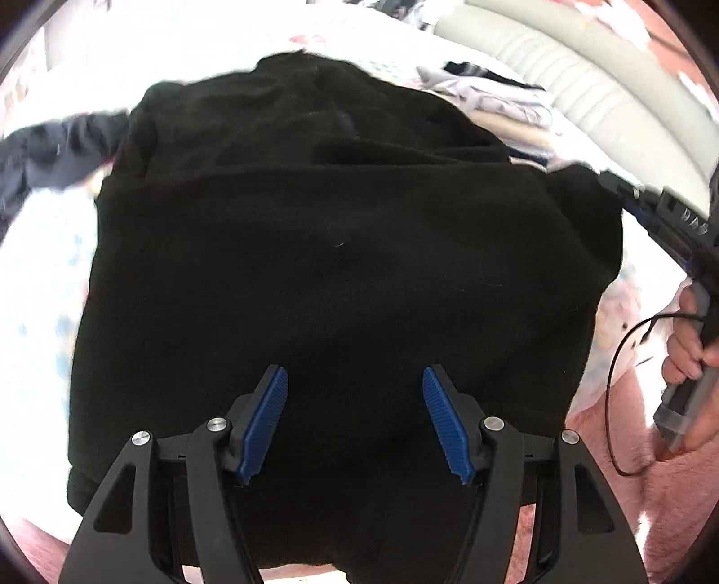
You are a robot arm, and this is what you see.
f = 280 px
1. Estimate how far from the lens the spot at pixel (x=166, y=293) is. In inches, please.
5.1 in.
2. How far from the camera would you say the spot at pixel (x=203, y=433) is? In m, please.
0.067 m.
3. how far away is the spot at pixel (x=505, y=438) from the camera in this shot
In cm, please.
6.5 cm.
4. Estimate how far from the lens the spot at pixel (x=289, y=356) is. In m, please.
0.124 m.
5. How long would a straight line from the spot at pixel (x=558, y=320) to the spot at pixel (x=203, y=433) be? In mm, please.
188 mm.
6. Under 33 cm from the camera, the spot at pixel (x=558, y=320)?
Yes.
